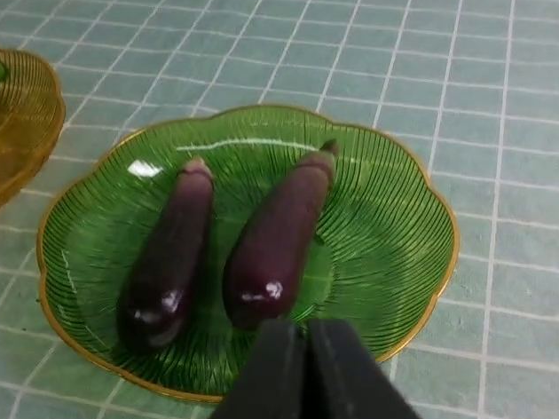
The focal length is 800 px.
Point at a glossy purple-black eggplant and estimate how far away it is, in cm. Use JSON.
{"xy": [153, 309], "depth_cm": 44.8}
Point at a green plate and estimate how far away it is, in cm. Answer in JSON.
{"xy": [386, 247], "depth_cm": 52.2}
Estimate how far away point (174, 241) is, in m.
0.480
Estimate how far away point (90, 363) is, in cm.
45.5
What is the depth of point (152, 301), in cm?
44.9
